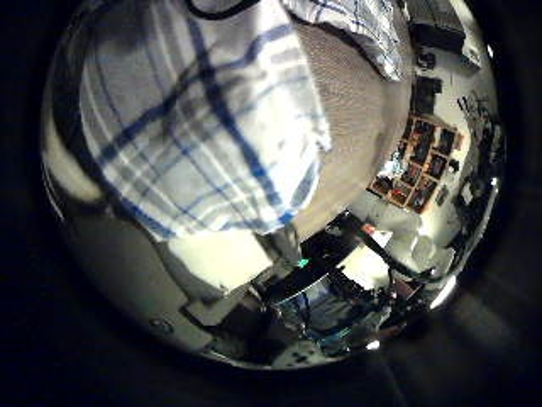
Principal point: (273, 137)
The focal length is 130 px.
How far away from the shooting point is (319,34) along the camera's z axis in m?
0.08

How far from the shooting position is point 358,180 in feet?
0.68

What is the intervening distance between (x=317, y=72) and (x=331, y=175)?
112 mm

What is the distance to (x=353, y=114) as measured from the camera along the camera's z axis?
0.13 metres

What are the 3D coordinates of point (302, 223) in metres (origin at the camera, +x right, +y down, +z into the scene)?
(0.037, 0.110, 0.143)

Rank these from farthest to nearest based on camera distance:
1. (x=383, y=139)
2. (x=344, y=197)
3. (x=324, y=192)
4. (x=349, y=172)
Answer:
(x=383, y=139) → (x=344, y=197) → (x=349, y=172) → (x=324, y=192)

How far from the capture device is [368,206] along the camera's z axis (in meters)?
0.31

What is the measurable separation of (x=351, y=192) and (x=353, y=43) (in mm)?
238

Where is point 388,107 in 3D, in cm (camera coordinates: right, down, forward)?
(24.1, -6.2, 20.4)

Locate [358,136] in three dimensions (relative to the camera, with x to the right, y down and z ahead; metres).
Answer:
(0.111, -0.001, 0.148)

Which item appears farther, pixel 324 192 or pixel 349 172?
pixel 349 172

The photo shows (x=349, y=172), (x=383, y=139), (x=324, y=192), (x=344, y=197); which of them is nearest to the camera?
(x=324, y=192)

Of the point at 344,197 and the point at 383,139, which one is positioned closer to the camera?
the point at 344,197

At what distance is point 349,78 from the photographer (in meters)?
0.11

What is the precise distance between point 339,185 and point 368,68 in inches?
6.35

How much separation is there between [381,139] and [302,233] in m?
0.25

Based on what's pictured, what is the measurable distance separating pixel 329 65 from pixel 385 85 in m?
0.18

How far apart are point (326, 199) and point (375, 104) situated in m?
0.15

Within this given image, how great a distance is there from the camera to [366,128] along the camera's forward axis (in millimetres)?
157

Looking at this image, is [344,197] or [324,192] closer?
[324,192]

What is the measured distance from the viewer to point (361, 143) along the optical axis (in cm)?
16.1

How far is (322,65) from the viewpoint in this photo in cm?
8.6

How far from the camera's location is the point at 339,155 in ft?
0.44
